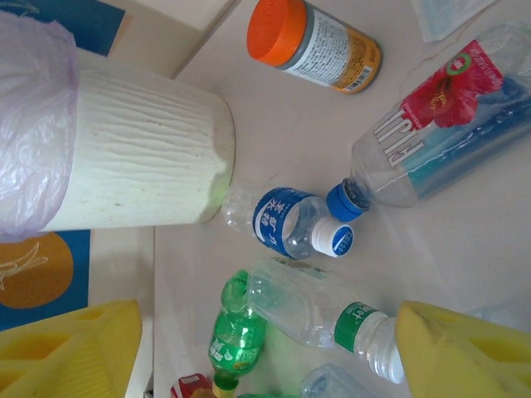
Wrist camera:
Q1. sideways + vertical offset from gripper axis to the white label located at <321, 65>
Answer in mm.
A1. Right 42 mm; up 51 mm.

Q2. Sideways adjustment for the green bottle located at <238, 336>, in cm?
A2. Left 3.1 cm.

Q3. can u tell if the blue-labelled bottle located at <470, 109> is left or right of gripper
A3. Right.

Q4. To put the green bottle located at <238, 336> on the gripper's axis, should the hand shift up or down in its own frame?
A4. Down.

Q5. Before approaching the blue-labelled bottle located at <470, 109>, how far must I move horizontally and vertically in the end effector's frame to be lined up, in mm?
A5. Right 108 mm; up 37 mm.

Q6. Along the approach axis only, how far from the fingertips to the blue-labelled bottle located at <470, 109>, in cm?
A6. 10.8 cm.

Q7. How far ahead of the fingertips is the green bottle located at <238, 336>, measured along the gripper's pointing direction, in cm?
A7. 18.1 cm.

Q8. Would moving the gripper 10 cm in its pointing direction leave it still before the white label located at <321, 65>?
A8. Yep.

